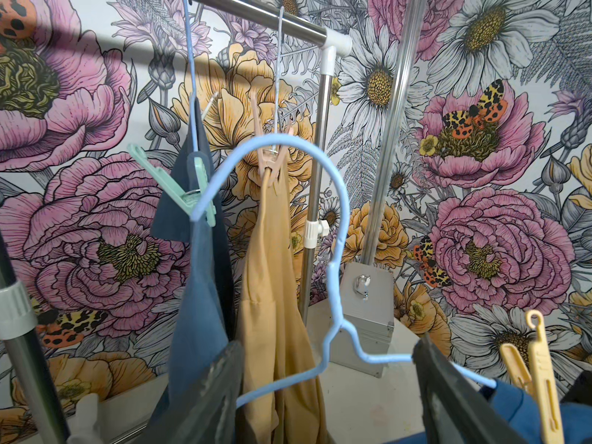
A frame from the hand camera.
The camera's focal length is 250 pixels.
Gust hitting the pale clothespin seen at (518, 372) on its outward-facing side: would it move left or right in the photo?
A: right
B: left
B
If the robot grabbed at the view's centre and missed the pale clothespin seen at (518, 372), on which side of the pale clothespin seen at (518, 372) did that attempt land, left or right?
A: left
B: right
A
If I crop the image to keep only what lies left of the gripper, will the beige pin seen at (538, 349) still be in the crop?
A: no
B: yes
A
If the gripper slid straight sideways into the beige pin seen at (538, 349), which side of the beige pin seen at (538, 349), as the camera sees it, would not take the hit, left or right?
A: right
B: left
A
